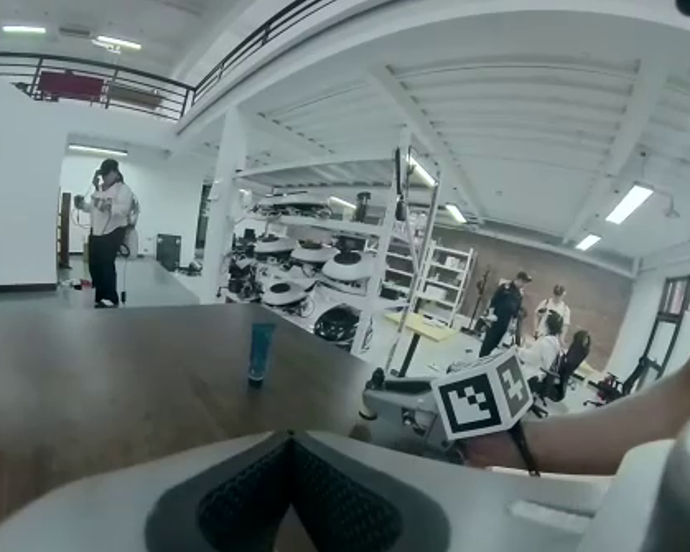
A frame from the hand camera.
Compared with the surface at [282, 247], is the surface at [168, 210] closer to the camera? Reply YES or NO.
NO
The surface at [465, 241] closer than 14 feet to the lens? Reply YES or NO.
NO
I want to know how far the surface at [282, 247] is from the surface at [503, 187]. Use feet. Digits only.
12.1
